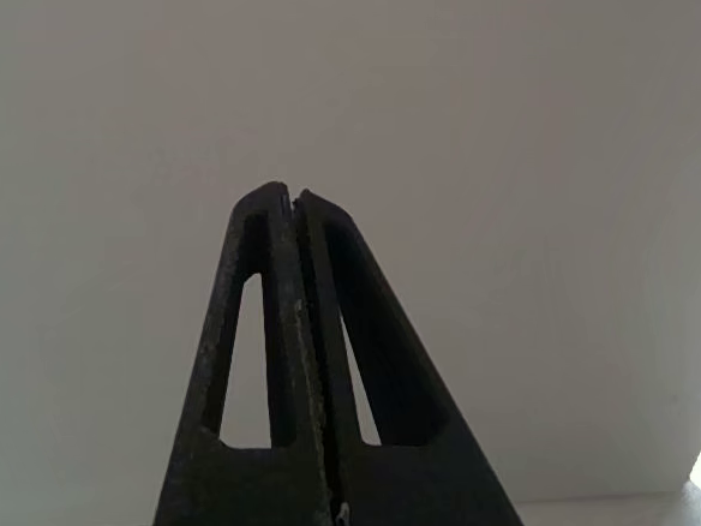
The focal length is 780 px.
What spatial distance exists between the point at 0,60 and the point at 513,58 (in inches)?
13.08

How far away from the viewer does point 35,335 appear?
0.639 metres

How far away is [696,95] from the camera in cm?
56.7

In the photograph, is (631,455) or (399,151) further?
(631,455)

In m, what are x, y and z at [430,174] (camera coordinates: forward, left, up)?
(0.581, -0.054, 0.063)

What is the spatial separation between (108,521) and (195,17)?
0.607m

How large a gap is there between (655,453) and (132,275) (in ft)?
1.867

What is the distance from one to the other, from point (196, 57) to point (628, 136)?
307 millimetres

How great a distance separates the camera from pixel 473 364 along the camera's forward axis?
0.730 m

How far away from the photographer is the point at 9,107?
49.3 cm

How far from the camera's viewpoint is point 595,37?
52.5cm

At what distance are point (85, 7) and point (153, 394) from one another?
0.377 meters

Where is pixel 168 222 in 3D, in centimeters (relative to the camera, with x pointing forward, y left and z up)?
(57.9, 13.9, 3.0)

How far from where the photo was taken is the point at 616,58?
0.537 metres

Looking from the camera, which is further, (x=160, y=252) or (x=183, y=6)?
(x=160, y=252)

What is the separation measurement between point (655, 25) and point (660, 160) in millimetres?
111

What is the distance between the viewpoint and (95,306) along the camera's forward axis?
627 millimetres

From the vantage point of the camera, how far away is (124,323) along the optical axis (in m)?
0.644

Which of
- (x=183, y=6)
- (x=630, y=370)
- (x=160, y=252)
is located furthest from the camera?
(x=630, y=370)

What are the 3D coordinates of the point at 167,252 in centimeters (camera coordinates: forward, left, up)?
(59.7, 14.4, 0.7)

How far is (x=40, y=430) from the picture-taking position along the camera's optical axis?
72.6 cm

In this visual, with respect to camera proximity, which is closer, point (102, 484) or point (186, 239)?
point (186, 239)

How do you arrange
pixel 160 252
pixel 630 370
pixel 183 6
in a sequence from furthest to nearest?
pixel 630 370 → pixel 160 252 → pixel 183 6
